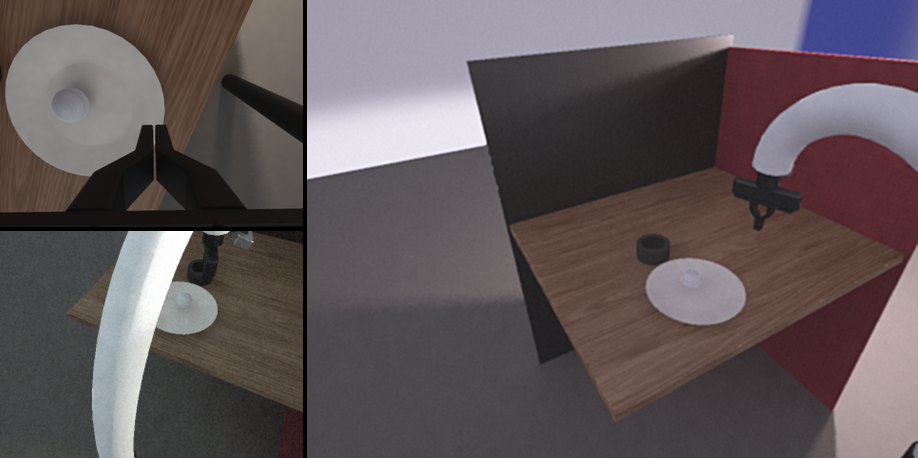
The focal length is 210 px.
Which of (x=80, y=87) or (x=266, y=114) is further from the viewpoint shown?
(x=266, y=114)

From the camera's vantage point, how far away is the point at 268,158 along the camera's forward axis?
4.439ft

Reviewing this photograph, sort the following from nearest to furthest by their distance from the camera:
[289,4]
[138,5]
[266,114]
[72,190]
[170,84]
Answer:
1. [138,5]
2. [170,84]
3. [72,190]
4. [266,114]
5. [289,4]

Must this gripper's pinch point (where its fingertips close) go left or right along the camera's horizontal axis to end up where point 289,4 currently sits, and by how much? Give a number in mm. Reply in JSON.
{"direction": "right", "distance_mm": 702}

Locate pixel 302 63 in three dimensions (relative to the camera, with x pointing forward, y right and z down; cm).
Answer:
(114.6, 83.9, -28.0)

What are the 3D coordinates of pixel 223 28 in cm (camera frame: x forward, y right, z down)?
(32.3, 11.3, -13.4)

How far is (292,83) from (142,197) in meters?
1.17

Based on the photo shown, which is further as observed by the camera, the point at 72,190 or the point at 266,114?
the point at 266,114

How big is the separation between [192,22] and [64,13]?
19.9 cm

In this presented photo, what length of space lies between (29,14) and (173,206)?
4.865ft

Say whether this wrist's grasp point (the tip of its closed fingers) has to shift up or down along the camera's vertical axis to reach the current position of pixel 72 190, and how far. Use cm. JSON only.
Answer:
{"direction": "down", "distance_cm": 14.7}

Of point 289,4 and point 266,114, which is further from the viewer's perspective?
point 289,4

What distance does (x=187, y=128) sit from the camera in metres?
0.38

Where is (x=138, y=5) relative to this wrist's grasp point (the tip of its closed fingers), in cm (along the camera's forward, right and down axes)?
(18.5, -2.2, -18.0)

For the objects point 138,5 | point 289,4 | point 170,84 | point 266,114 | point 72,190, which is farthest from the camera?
point 289,4

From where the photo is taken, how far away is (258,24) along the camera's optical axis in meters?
1.08

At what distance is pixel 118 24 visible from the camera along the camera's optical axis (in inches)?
12.76

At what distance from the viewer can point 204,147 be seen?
133.5cm

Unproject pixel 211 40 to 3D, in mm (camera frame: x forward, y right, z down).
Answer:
(330, 96, -117)

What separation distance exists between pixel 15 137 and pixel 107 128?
182 mm

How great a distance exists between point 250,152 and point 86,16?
132.7 centimetres

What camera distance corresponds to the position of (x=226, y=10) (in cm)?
31.5

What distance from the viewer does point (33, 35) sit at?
331 millimetres

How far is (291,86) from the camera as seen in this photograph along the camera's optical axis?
3.910 feet

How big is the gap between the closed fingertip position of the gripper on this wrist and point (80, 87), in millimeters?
264

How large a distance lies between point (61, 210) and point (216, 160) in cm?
111.3

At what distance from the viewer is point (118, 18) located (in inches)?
12.65
